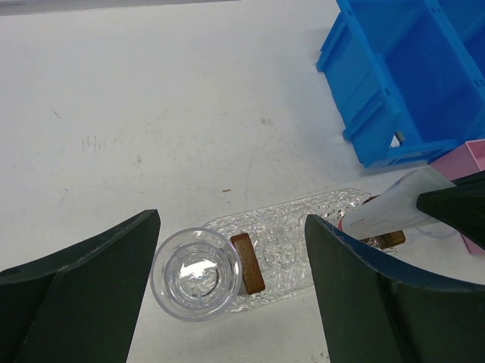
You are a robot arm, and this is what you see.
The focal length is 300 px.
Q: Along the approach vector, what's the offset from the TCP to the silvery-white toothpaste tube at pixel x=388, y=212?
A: 64mm
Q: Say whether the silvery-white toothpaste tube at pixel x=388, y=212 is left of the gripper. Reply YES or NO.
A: NO
